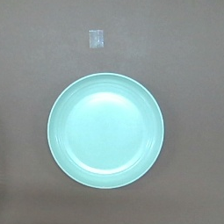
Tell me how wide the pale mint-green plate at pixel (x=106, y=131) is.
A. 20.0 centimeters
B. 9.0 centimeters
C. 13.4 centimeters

A

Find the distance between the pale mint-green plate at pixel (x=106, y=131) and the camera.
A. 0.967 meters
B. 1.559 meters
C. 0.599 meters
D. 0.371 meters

C

